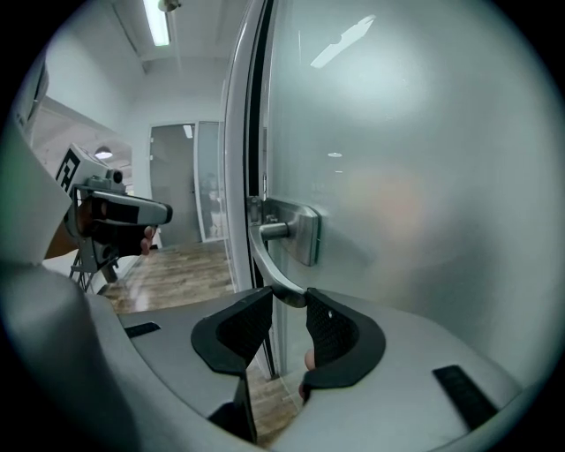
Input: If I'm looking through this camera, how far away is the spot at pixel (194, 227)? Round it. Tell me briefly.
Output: Roughly 206 centimetres.
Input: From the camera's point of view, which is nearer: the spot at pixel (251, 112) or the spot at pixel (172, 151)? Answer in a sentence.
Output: The spot at pixel (251, 112) is the nearer one.
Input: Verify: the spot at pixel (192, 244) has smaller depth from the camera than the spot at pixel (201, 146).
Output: no
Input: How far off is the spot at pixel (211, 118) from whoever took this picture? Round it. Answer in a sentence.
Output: The camera is 173 centimetres from the spot at pixel (211, 118).
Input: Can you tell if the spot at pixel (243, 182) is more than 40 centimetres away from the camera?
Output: no
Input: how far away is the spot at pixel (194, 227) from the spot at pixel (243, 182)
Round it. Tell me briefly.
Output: Just about 237 centimetres.
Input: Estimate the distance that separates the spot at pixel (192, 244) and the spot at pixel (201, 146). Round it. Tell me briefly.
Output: Around 168 centimetres.
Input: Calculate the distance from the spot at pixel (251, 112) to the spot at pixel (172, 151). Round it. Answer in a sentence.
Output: That's roughly 252 centimetres.
